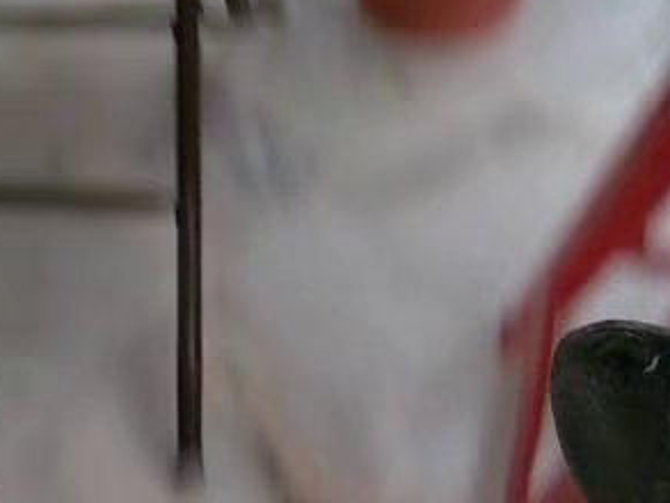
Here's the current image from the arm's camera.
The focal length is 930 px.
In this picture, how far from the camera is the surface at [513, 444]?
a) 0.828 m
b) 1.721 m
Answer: a
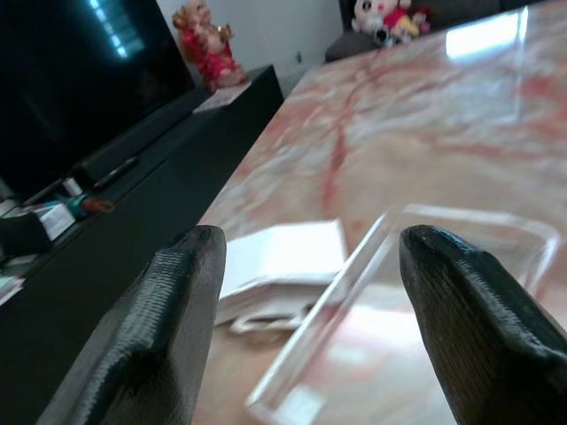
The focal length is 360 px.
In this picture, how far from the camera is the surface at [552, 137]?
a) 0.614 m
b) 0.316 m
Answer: b
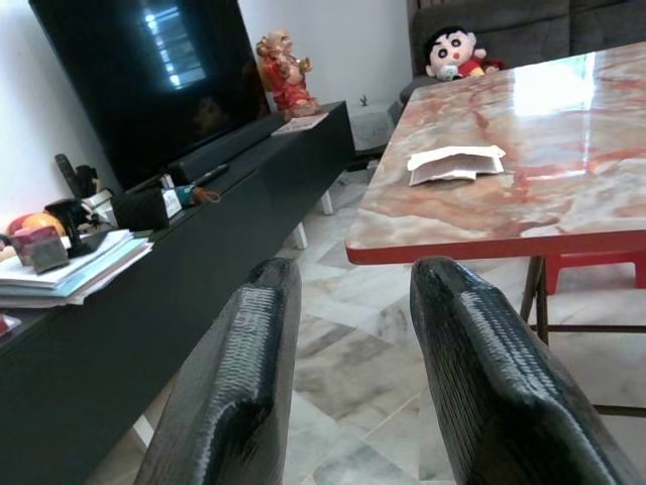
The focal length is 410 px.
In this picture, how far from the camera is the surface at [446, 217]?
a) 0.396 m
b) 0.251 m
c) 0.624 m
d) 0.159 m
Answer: a
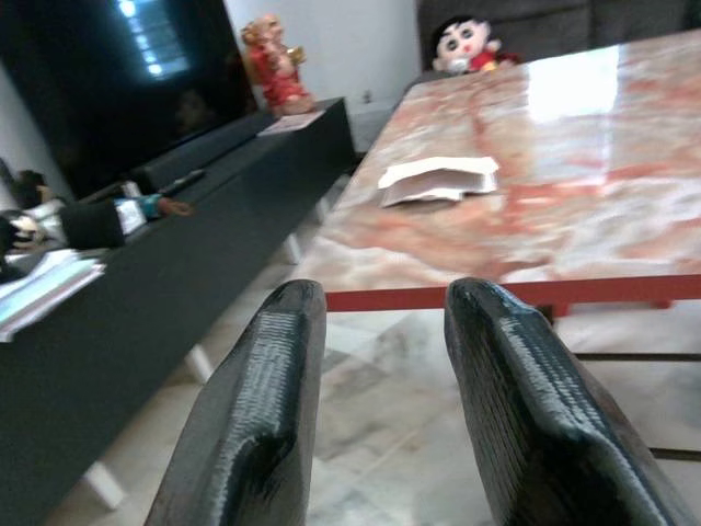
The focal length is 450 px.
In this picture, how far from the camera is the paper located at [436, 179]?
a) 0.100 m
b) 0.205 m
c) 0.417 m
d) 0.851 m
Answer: c
